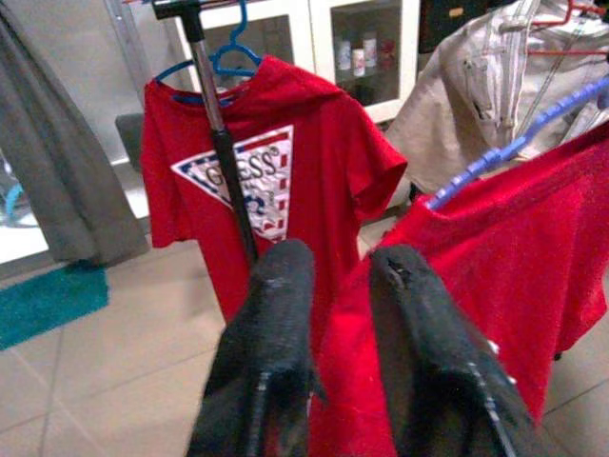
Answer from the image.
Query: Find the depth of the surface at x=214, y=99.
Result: 535 millimetres
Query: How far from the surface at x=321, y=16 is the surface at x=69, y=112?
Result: 805 millimetres
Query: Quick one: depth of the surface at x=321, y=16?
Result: 1103 millimetres
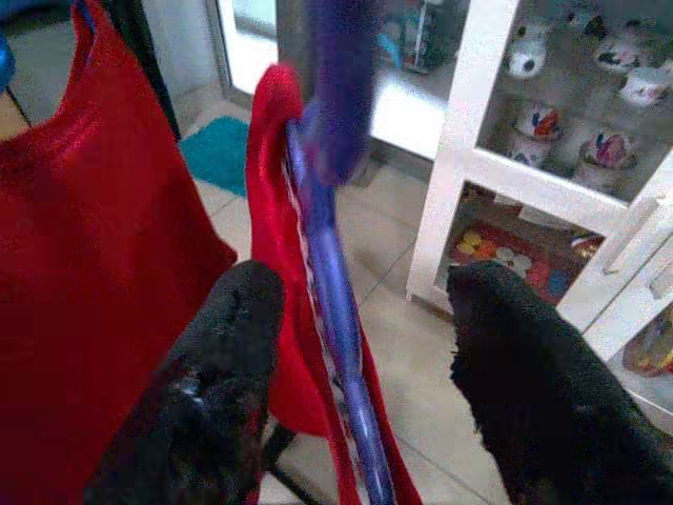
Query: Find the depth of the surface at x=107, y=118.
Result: 235 millimetres
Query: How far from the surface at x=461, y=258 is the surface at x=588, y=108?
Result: 418 millimetres
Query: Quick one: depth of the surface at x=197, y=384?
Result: 63 millimetres
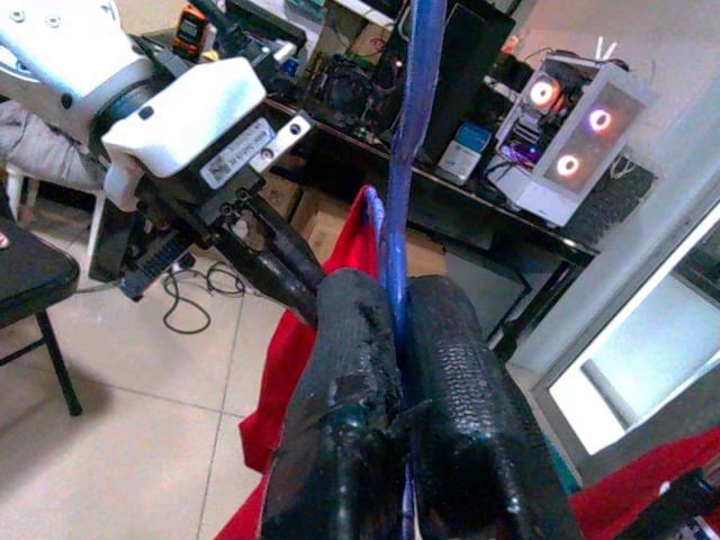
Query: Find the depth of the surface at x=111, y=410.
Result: 946 millimetres
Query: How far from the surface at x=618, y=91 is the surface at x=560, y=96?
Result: 289 millimetres
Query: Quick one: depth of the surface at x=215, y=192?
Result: 189 millimetres
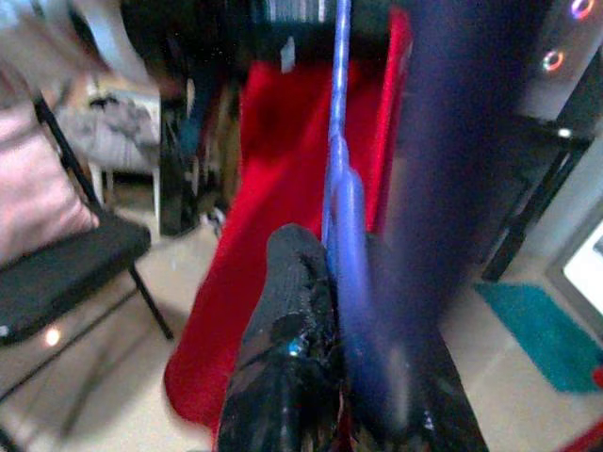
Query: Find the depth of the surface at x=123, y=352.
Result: 978 millimetres
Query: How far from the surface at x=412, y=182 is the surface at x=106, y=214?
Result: 945 millimetres
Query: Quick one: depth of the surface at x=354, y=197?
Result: 87 millimetres
